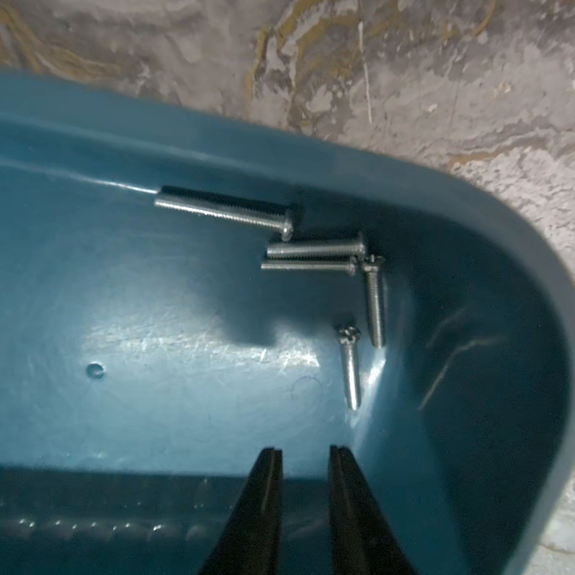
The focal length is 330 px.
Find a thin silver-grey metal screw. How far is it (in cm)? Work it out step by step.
Location: (276, 222)
Edge pixels: (156, 206), (293, 226)
Size in pixels = sqrt((293 - 156)**2 + (226 - 206)**2) = 138 px
True size ~ 4.3 cm
Depth = focal length * true size / size in pixels = 330 * 4.3 / 138 = 10.3 cm
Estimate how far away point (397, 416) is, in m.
0.13
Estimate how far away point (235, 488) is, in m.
0.14
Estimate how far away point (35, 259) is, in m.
0.10
